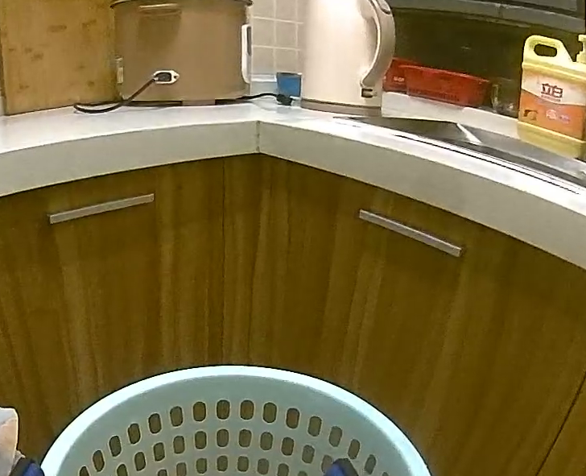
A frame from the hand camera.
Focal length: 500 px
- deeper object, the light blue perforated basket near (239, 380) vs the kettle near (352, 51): kettle
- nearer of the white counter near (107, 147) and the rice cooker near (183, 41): white counter
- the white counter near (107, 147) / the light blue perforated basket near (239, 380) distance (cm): 33.0
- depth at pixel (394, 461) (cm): 33.2
